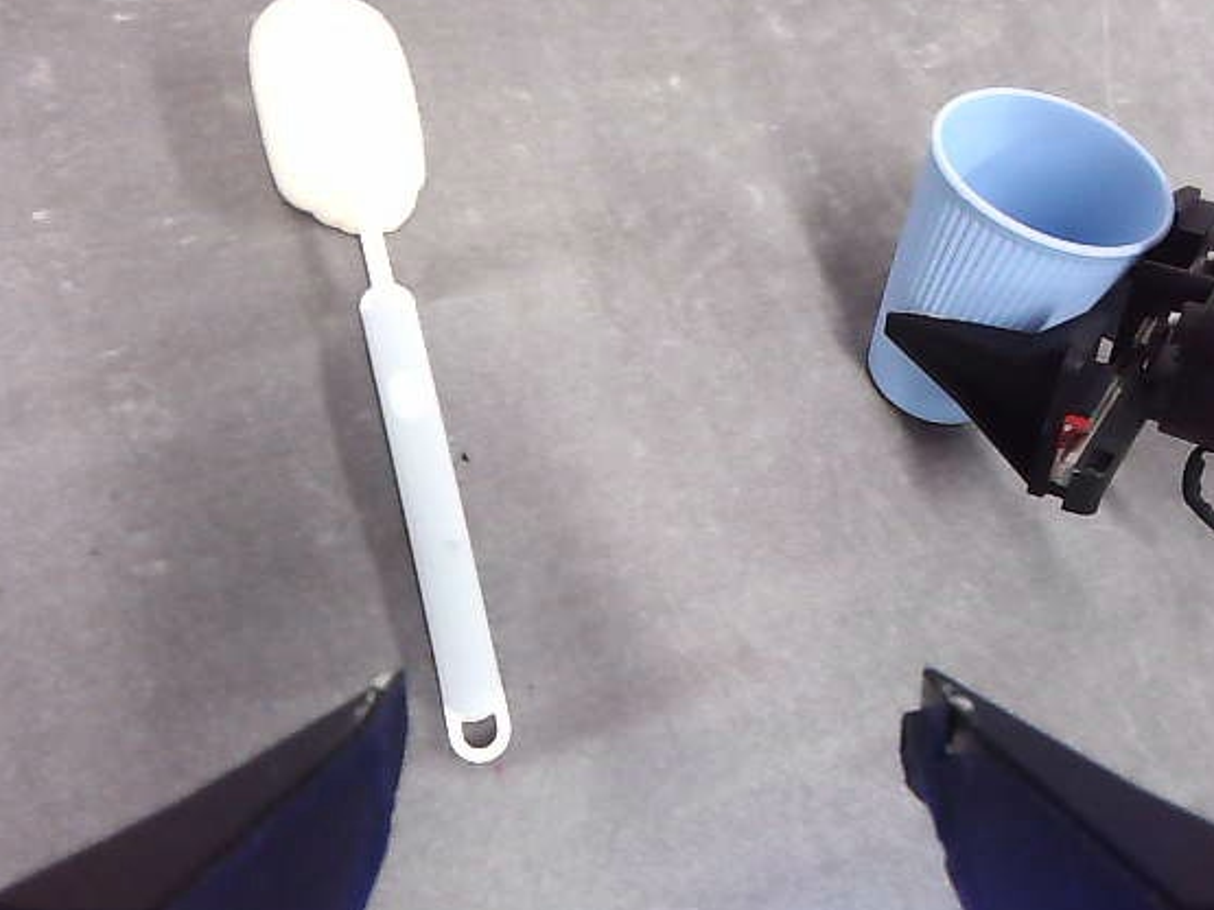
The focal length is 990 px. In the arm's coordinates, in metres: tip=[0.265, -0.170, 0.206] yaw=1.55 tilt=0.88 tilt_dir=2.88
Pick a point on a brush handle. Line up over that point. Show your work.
Brush handle: at (458, 624)
Going straight down, the gripper lands at: (485, 889)
Offset right in the image ≈ -0.018 m
Offset up in the image ≈ 0.076 m
Image right, in the arm's axes = (cos(yaw), sin(yaw)) = (cos(1.55), sin(1.55)) = (0.021, 1.000)
Image up, in the arm's axes = (-sin(yaw), cos(yaw)) = (-1.000, 0.021)
Move = offset right · image right + offset up · image up = -0.018 · (0.021, 1.000) + 0.076 · (-1.000, 0.021) = (-0.076, -0.016) m
Target = tip + move = (0.265, -0.170) + (-0.076, -0.016) = (0.189, -0.186) m
Length of the move = √((-0.076)² + (-0.016)²) = 0.078 m
Lined up to begin with (within 0.02 m)? 0.078 ≥ 0.02, so no
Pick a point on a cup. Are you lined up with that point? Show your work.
Cup: at (1042, 200)
Going straight down, the gripper lands at: (485, 889)
Offset right in the image ≈ 0.175 m
Offset up in the image ≈ 0.234 m
Image right, in the arm's axes = (cos(yaw), sin(yaw)) = (cos(1.55), sin(1.55)) = (0.021, 1.000)
Image up, in the arm's axes = (-sin(yaw), cos(yaw)) = (-1.000, 0.021)
Move = offset right · image right + offset up · image up = 0.175 · (0.021, 1.000) + 0.234 · (-1.000, 0.021) = (-0.230, 0.180) m
Target = tip + move = (0.265, -0.170) + (-0.230, 0.180) = (0.035, 0.010) m
Length of the move = √((-0.230)² + 0.180²) = 0.292 m
Lined up (within 0.02 m)? 0.292 ≥ 0.02, so no
